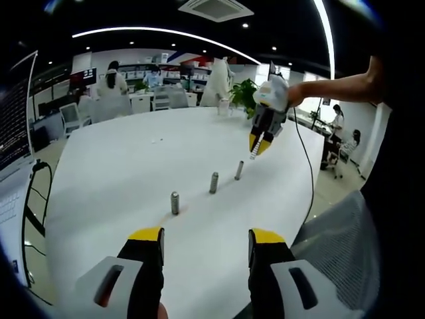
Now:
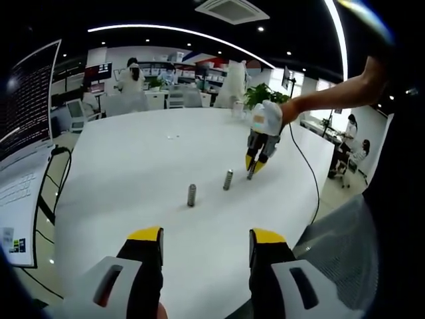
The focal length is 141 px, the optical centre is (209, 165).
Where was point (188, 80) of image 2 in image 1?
[173, 81]
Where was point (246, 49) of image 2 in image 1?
[230, 46]
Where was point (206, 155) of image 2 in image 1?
[192, 157]
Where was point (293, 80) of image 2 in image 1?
[279, 75]
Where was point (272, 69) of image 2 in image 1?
[258, 65]
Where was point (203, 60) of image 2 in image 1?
[188, 59]
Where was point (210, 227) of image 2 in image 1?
[198, 235]
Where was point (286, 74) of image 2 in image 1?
[272, 69]
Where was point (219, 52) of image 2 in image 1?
[204, 51]
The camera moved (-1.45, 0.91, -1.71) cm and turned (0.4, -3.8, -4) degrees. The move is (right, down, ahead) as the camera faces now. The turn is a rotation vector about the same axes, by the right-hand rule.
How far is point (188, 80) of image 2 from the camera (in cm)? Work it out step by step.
Match in image 1: (173, 81)
Lens distortion: too large to triangulate
Depth by eye ≈ 490.4 cm
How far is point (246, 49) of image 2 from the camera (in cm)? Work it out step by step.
Match in image 1: (230, 46)
Lens distortion: too large to triangulate
Depth by eye ≈ 400.4 cm
